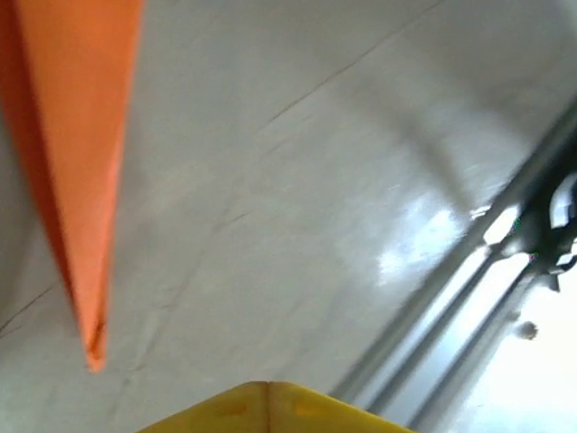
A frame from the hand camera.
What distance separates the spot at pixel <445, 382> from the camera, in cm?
about 23.0 centimetres
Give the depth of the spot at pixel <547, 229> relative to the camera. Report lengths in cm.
about 27.6 centimetres
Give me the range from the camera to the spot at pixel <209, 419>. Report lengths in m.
about 0.075 metres
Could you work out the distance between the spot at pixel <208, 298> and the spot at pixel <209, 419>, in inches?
about 2.4 inches
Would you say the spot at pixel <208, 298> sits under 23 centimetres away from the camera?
yes
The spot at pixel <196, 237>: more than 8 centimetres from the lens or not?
yes
